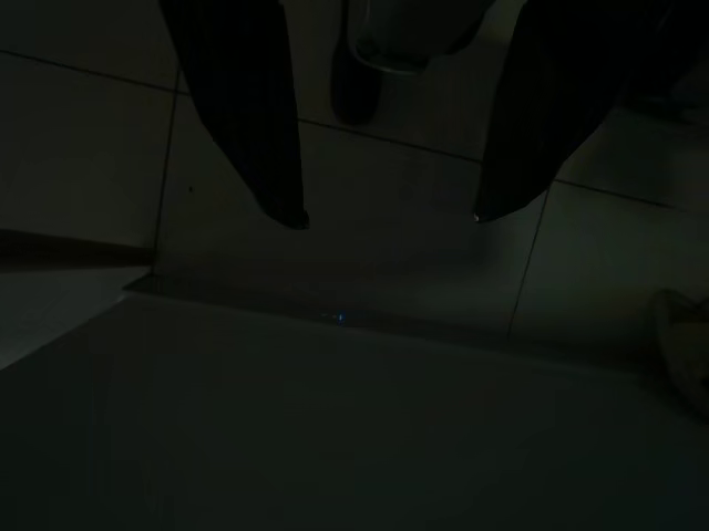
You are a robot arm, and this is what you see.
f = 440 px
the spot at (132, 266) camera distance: 24.7 inches
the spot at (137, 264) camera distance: 25.0 inches
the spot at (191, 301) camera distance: 23.9 inches
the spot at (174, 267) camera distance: 26.0 inches
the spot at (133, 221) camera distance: 25.3 inches
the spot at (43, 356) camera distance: 16.0 inches
